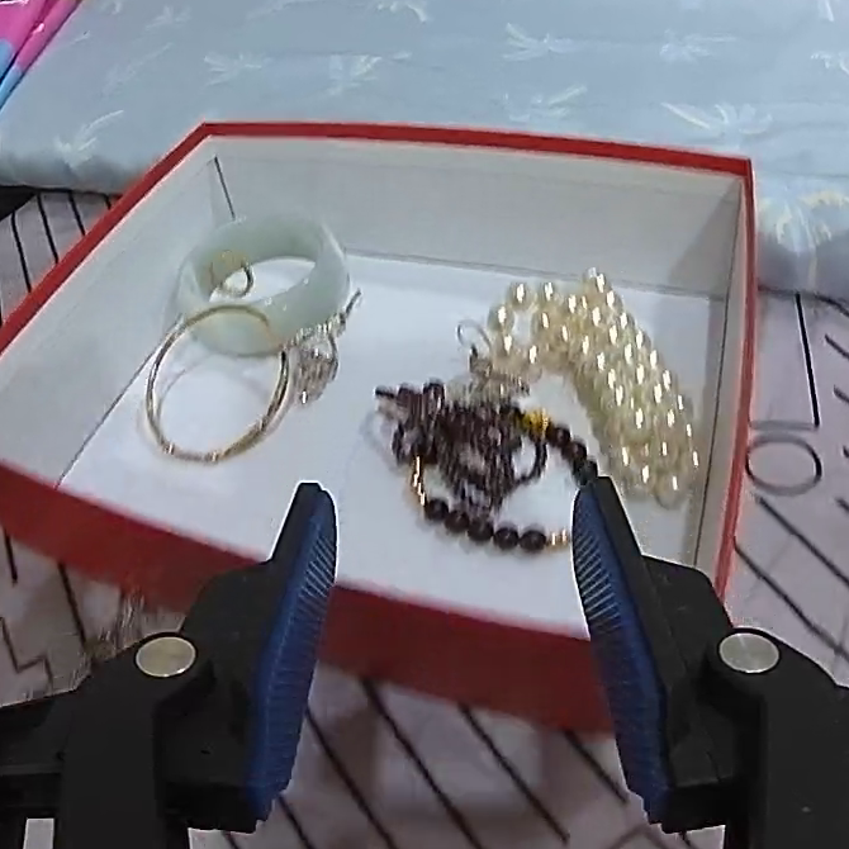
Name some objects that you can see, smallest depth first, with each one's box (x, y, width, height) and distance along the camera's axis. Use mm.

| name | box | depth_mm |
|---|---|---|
| pearl necklace | [487, 270, 215, 238] | 236 |
| dark bead bracelet | [378, 383, 219, 171] | 247 |
| silver earring | [284, 293, 77, 112] | 295 |
| pale jade bangle | [176, 215, 174, 142] | 337 |

